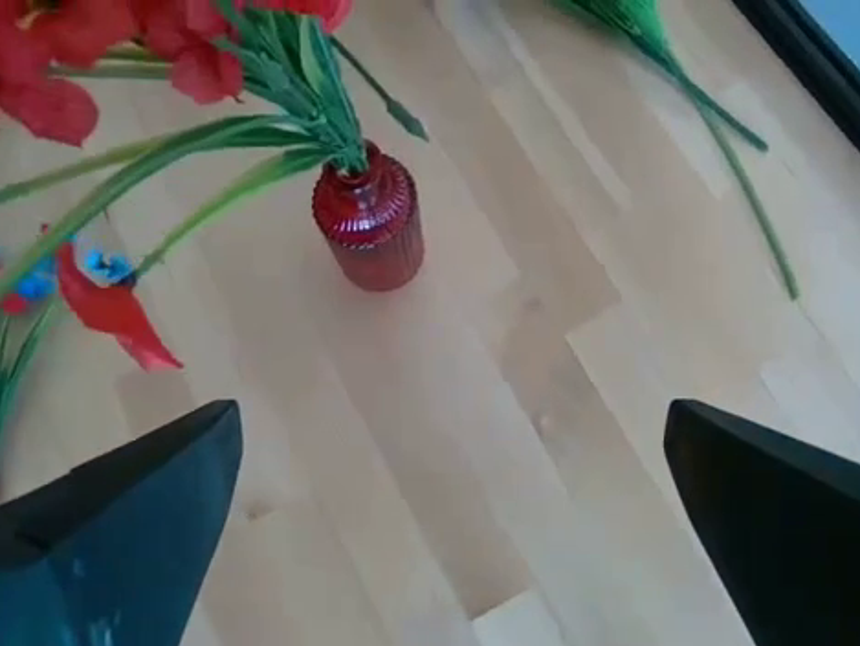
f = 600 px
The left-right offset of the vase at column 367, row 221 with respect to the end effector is 2.6 cm to the left.
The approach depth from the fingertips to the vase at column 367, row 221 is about 20.9 cm.
